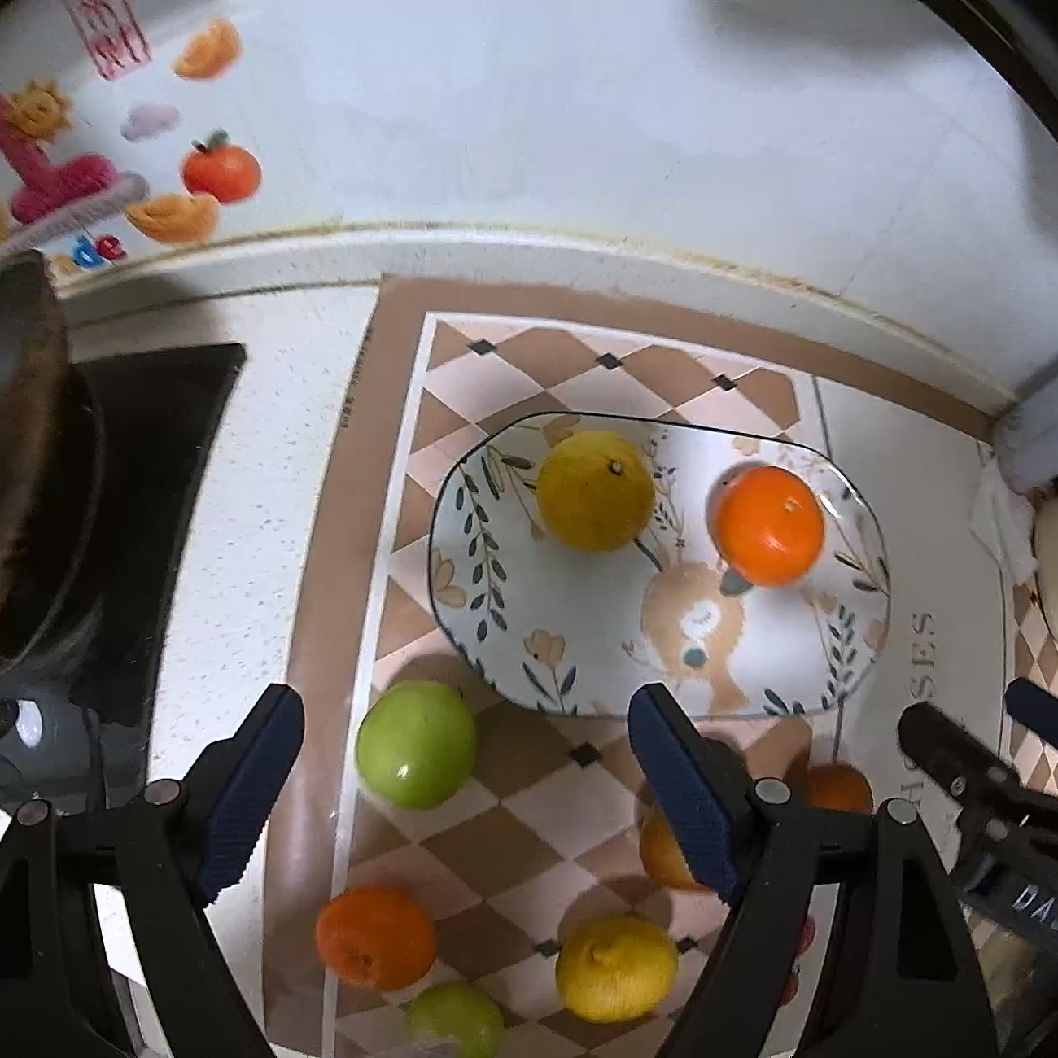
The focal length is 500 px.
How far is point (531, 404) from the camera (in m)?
0.30
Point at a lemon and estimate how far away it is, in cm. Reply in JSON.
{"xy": [592, 483], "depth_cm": 21.7}
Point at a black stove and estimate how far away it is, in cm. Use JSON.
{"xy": [59, 729], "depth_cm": 25.4}
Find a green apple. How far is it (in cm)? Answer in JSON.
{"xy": [417, 744], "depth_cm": 20.4}
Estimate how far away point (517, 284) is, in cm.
32.0
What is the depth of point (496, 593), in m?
0.26
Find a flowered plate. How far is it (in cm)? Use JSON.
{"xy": [566, 630], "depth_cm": 25.3}
